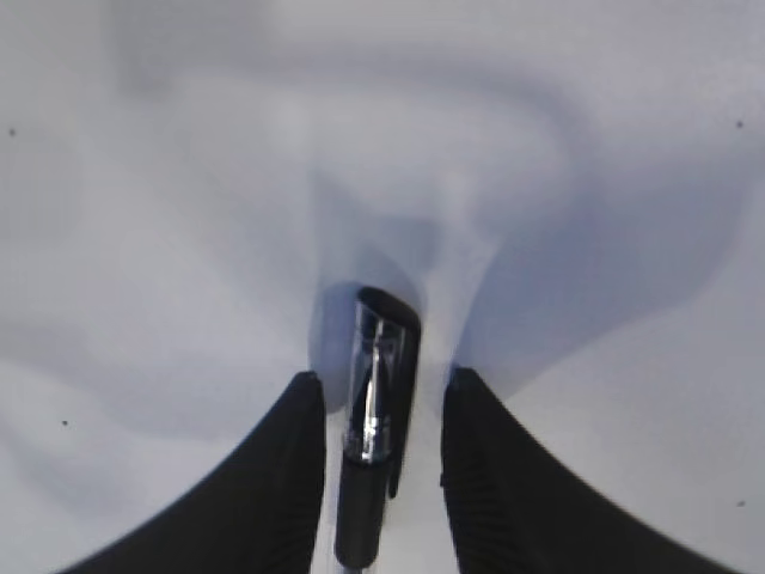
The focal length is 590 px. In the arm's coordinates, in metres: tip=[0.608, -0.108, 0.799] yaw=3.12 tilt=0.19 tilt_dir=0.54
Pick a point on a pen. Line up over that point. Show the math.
Pen: at (373, 420)
Going straight down, the gripper lands at: (378, 387)
Error right in the image ≈ -0.001 m
Error up in the image ≈ -0.003 m
Image right, in the arm's axes = (cos(yaw), sin(yaw)) = (cos(3.12), sin(3.12)) = (-1.000, 0.022)
Image up, in the arm's axes = (-sin(yaw), cos(yaw)) = (-0.022, -1.000)
Move = error right · image right + error up · image up = -0.001 · (-1.000, 0.022) + (-0.003) · (-0.022, -1.000) = (0.001, 0.003) m
New position = tip + move = (0.608, -0.108) + (0.001, 0.003) = (0.609, -0.105) m
Length of the move = √(0.001² + 0.003²) = 0.003 m
Lined up already (within 0.02 m)? 0.003 < 0.02, so yes
